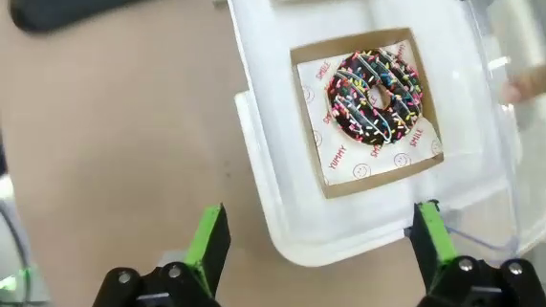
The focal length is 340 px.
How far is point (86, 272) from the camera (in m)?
0.29
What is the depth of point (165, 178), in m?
0.32
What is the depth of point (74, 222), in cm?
29.4
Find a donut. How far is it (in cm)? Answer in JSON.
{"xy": [364, 71], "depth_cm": 31.3}
